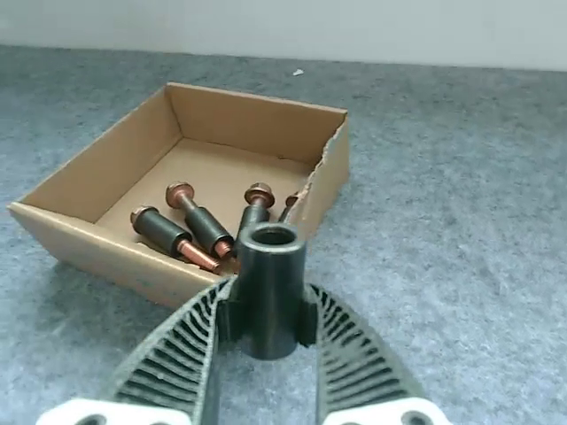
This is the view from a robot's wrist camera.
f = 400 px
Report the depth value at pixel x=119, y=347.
21.7 centimetres

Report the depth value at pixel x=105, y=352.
21.6 centimetres

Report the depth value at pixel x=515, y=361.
19.1 centimetres

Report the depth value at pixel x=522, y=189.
27.0 centimetres

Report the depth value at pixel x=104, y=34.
49.8 centimetres

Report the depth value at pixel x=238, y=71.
43.2 centimetres

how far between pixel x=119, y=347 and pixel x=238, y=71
31.4 centimetres

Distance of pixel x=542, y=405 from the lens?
17.6 centimetres

